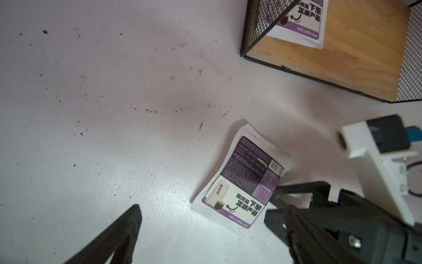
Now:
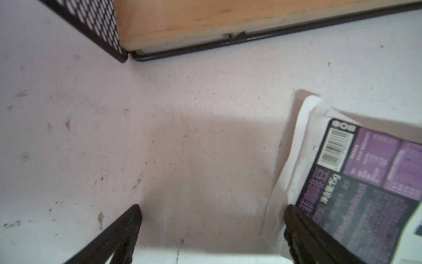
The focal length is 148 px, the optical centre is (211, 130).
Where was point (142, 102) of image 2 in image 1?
[238, 77]
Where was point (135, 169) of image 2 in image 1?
[225, 107]
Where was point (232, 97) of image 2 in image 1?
[275, 93]
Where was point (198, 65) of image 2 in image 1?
[266, 73]
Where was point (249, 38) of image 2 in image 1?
[290, 71]
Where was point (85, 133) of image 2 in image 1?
[207, 80]
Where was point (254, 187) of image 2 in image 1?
[272, 136]
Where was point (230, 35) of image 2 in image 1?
[284, 67]
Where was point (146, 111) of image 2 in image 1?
[239, 82]
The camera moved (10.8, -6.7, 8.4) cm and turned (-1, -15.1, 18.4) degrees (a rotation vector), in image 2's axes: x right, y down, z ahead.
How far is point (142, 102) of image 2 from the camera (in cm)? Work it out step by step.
In image 1: (238, 77)
Lens distortion: small
Corrected for the turn = (238, 77) rotated by (1, 15.1, -18.4) degrees = (260, 57)
Parallax in x = 260 - 142 = 118 px
Pixels from centre = 260 - 211 = 49 px
Depth = (focal length * move right - pixels from centre * move ahead) / parallax = (148 * 10.8 - 49 * 8.4) / 118 = (1598.4 - 411.6) / 118 = 1186.8 / 118 = 10.1 cm
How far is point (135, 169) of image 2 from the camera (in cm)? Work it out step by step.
In image 1: (225, 107)
Lens distortion: small
Corrected for the turn = (225, 107) rotated by (1, 15.1, -18.4) degrees = (257, 93)
Parallax in x = 257 - 135 = 122 px
Pixels from centre = 257 - 211 = 46 px
Depth = (focal length * move right - pixels from centre * move ahead) / parallax = (148 * 10.8 - 46 * 8.4) / 122 = (1598.4 - 386.4) / 122 = 1212 / 122 = 9.9 cm
